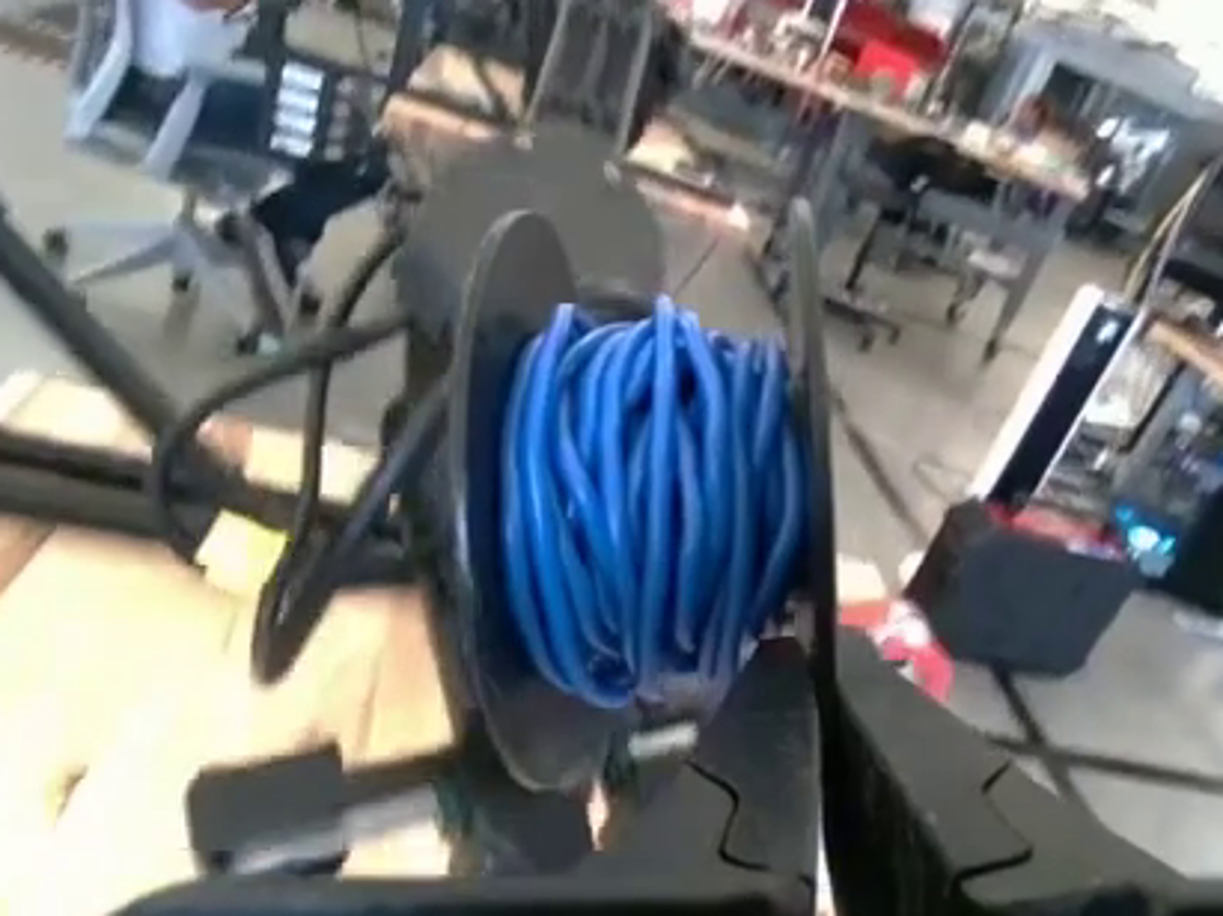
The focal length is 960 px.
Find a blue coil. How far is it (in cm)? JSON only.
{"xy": [653, 483], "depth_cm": 11.8}
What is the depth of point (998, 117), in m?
4.996
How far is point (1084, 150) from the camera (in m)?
4.947
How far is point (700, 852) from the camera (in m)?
0.060
